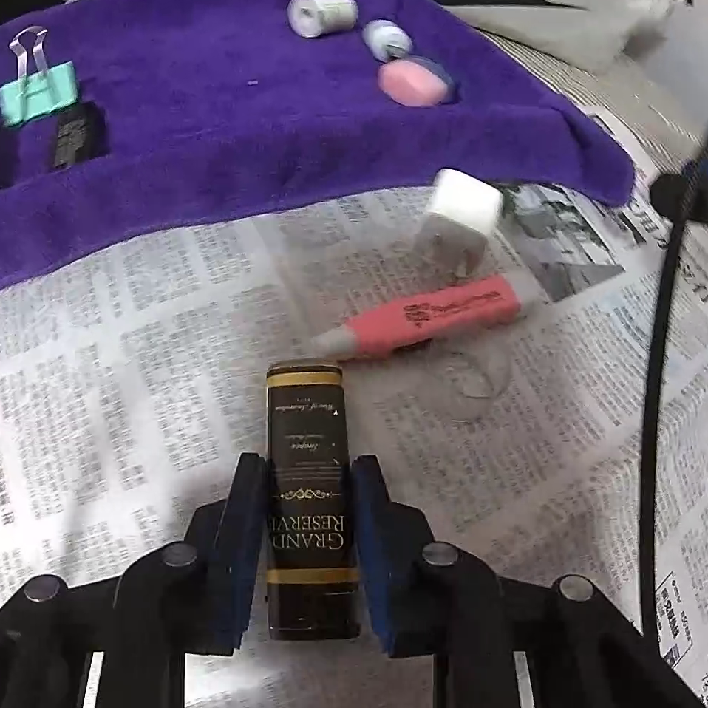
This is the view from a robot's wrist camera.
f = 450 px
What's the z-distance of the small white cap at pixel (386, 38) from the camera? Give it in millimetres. 215 mm from the camera.
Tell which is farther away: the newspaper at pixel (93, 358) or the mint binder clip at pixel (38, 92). Looks like the mint binder clip.
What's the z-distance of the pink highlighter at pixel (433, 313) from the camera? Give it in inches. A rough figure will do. The camera is 6 in from the pink highlighter at pixel (433, 313).
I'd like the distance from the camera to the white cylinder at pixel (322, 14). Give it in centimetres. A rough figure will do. 22 cm or so.
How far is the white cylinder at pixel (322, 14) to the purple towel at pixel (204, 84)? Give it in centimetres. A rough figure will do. The distance is about 9 cm.
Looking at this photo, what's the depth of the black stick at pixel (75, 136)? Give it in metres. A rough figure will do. I'd say 0.17 m.
